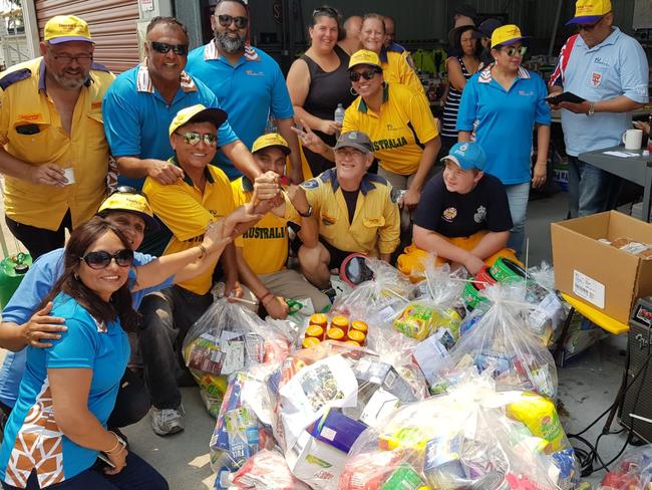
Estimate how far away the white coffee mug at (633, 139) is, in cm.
402.7
